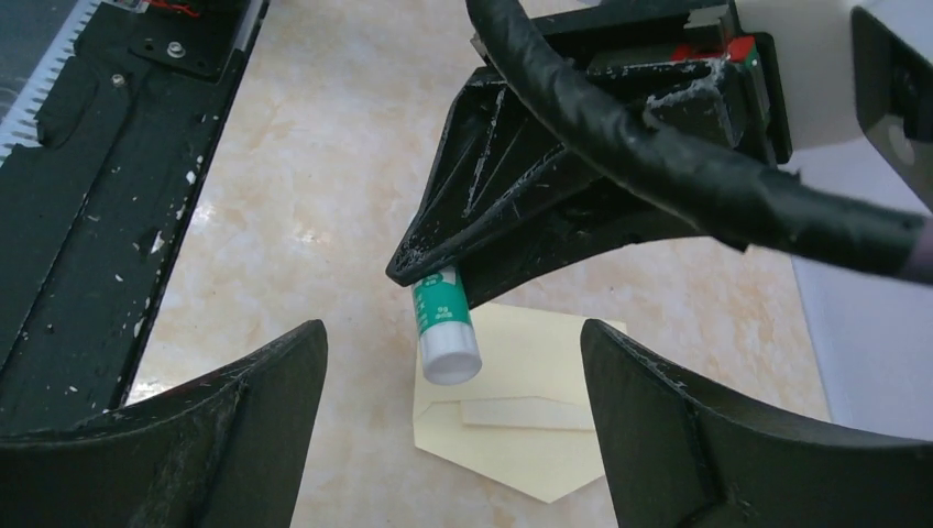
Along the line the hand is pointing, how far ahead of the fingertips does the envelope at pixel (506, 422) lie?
Around 7.8cm forward.

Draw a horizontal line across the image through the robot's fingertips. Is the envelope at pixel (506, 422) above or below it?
In the image, the envelope at pixel (506, 422) is below the robot's fingertips.

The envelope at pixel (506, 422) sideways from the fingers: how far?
It comes to 3.8cm to the right.

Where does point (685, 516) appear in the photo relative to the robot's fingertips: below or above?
In the photo, point (685, 516) is below the robot's fingertips.

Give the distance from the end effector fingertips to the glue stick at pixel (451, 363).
It's 1.1cm.

